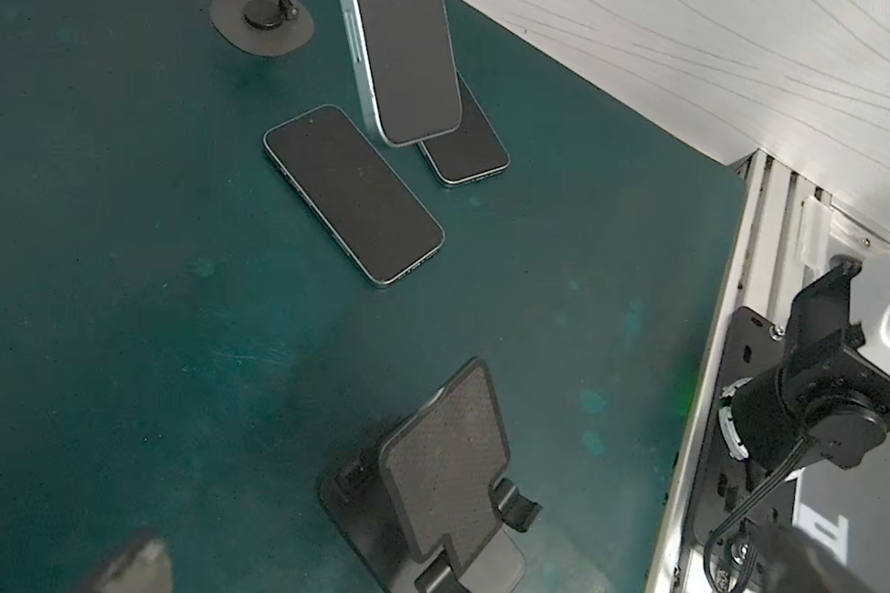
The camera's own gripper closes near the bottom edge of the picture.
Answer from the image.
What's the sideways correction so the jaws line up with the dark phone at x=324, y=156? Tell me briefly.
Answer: For the dark phone at x=324, y=156: 10.6 centimeters left.
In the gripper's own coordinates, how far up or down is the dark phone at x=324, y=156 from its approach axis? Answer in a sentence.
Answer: Shift 8.4 centimeters down.
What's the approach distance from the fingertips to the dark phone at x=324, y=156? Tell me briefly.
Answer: Estimated 37.6 centimeters.
